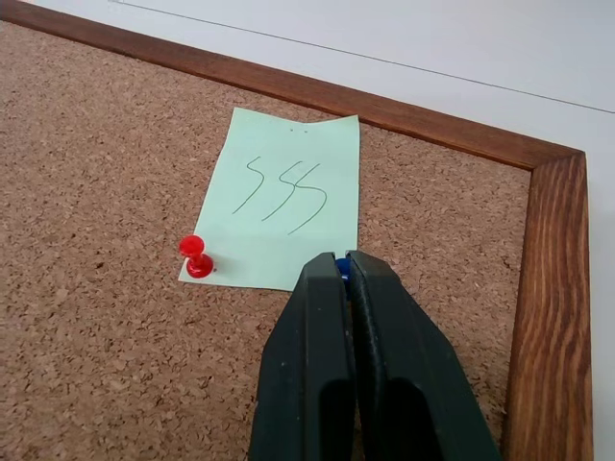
(1) Is the left half of the image free of the red pushpin?
Solution: no
(2) Which half of the frame is the better place to drop a tool that must not touch the red pushpin, left or right?
Solution: right
